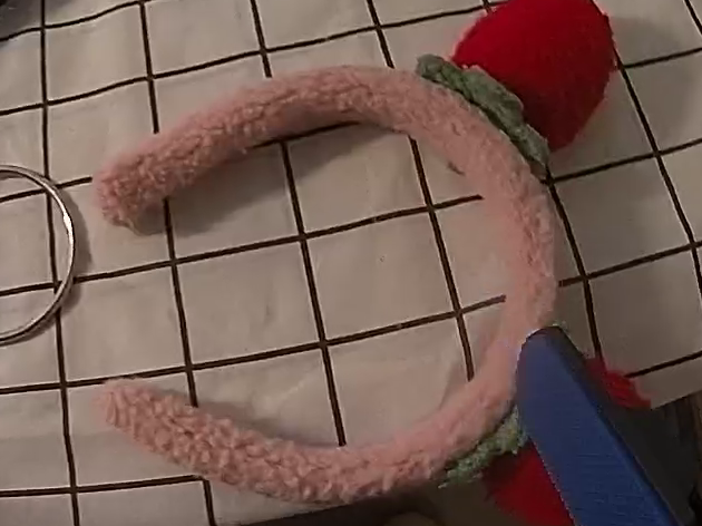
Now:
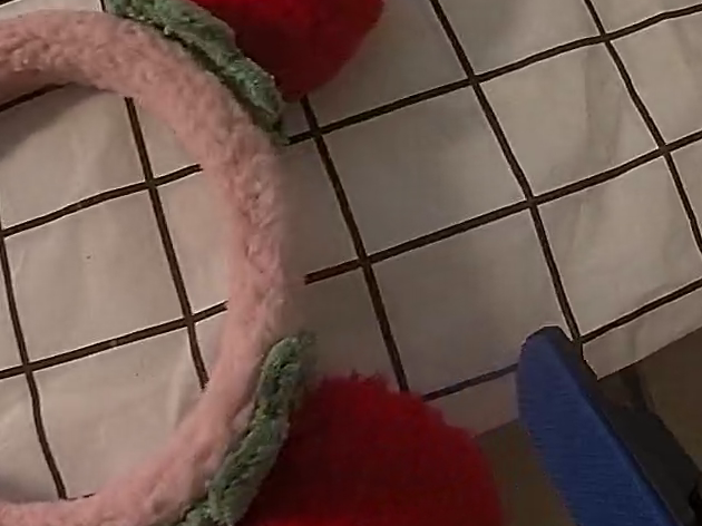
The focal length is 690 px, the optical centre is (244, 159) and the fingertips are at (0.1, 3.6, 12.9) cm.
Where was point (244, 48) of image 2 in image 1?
[526, 116]
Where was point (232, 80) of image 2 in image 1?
[517, 139]
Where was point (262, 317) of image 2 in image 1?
[541, 307]
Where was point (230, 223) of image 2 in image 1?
[518, 241]
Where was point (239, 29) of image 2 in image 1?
[525, 103]
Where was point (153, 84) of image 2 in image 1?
[461, 135]
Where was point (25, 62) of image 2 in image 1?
[348, 103]
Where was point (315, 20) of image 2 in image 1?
[568, 100]
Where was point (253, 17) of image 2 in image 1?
[531, 94]
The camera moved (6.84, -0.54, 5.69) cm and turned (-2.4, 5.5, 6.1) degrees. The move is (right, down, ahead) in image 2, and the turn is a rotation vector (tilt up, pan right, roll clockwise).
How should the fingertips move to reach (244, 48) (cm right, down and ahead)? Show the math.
Same point in image 1: (526, 116)
Lens distortion: too large to triangulate
Depth by eye ≈ 16.4 cm
Right of the camera = (x - centre x) × depth / focal length = (244 - 244) × 16.4 / 690 = 0.0 cm
Down from the camera = (y - centre y) × depth / focal length = (48 - 159) × 16.4 / 690 = -2.6 cm
From the fingertips = (right, down, depth) - fingertips = (0.0, -2.6, 16.4) - (0.1, 3.6, 12.9) = (-0.1, -6.2, 3.5) cm
Would the fingertips close on that exact spot? no
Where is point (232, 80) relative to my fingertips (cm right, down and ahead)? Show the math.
Same point in image 1: (517, 139)
Lens distortion: too large to triangulate
Depth by eye ≈ 16.0 cm
Right of the camera = (x - centre x) × depth / focal length = (232 - 244) × 16.0 / 690 = -0.3 cm
Down from the camera = (y - centre y) × depth / focal length = (80 - 159) × 16.0 / 690 = -1.8 cm
From the fingertips = (right, down, depth) - fingertips = (-0.3, -1.8, 16.0) - (0.1, 3.6, 12.9) = (-0.4, -5.4, 3.1) cm
Would the fingertips close on that exact spot? no
